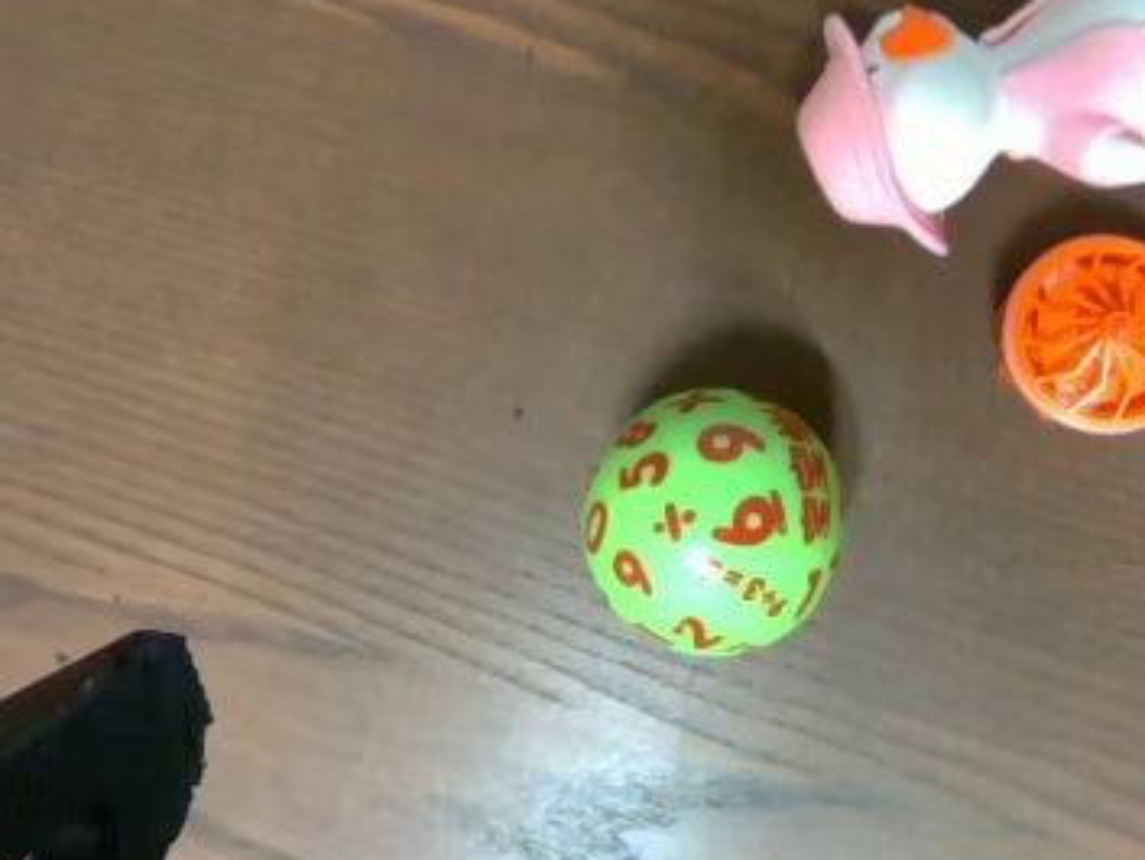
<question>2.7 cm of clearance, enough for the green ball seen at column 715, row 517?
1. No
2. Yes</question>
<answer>1</answer>
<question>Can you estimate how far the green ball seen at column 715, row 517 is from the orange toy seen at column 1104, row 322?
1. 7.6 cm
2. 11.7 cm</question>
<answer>2</answer>
